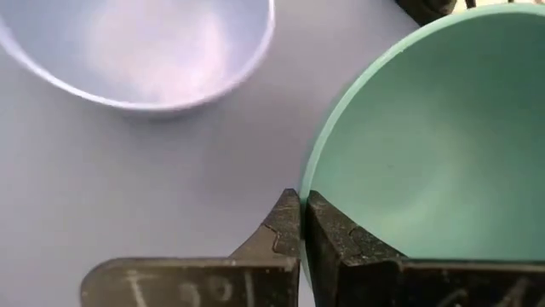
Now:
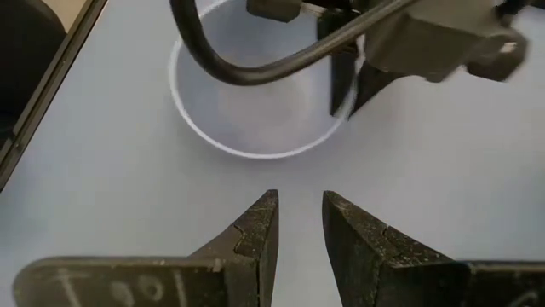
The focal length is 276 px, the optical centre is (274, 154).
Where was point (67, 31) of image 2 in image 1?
out of view
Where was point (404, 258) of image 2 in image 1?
on the gripper
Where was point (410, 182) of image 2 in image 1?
hidden
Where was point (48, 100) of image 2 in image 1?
out of view
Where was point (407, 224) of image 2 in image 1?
hidden
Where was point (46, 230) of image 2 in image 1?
out of view
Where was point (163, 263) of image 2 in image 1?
on the gripper
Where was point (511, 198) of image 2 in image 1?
hidden
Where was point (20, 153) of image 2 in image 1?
out of view
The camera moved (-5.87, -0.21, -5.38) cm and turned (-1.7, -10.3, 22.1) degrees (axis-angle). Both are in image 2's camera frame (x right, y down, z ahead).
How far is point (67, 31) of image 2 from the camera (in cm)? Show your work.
Match in image 1: out of view, so can't triangulate
Depth ≈ 30.7 cm
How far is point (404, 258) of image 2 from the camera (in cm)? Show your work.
Match in image 1: it moves with the camera, so can't triangulate
Depth ≈ 5.7 cm
